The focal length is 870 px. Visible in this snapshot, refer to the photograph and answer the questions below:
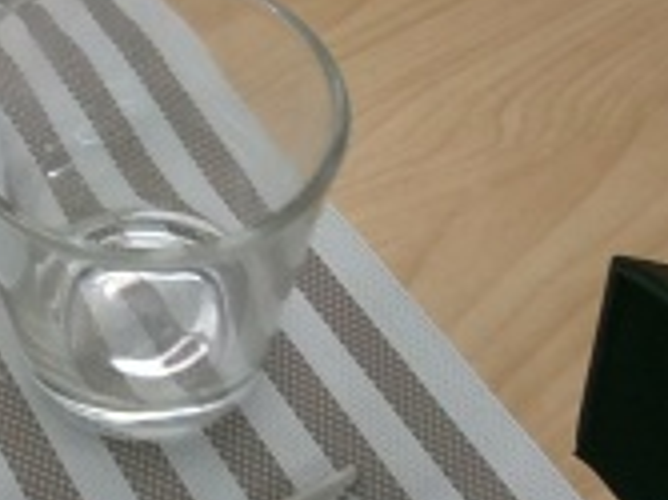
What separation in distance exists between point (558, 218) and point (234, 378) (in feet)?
0.413

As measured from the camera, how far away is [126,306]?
0.509ft

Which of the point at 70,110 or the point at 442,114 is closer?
the point at 70,110

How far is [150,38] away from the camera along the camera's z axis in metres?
0.187

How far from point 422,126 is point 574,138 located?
4.9 cm

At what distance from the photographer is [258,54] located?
0.186 metres

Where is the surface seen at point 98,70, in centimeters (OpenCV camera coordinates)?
(-5.2, -3.9, 18.9)

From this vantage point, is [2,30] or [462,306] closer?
[2,30]

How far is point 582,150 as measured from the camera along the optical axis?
0.295m

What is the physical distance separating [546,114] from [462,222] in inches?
2.28

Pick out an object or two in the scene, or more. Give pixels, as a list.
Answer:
- drinking glass [146,198]

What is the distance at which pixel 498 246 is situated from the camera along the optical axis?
0.265m

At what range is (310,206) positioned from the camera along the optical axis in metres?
0.159

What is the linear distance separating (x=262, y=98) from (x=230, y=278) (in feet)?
0.164

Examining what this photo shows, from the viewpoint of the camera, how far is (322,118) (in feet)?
0.574

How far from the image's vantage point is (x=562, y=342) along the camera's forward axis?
0.249 metres

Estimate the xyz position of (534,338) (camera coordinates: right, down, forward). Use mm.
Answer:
(54, 25, 248)
